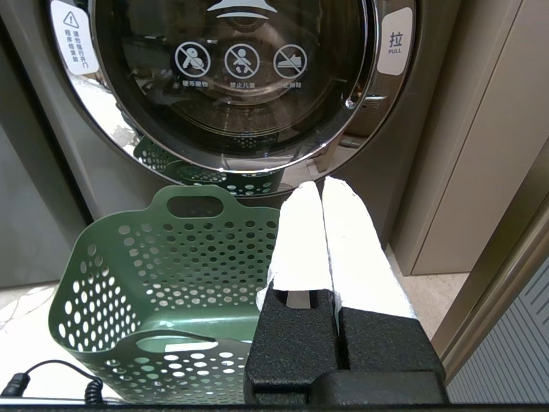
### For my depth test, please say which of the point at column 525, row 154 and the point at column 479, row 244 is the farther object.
the point at column 479, row 244

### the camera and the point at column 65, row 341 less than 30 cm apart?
no

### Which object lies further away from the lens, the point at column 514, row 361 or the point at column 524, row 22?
the point at column 524, row 22

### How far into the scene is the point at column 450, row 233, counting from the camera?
~84.4 cm

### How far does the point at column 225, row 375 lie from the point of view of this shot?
~54.7 cm

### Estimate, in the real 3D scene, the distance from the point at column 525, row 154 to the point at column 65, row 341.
~85.6 cm

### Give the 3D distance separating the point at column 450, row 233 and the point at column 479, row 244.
~9.5 cm

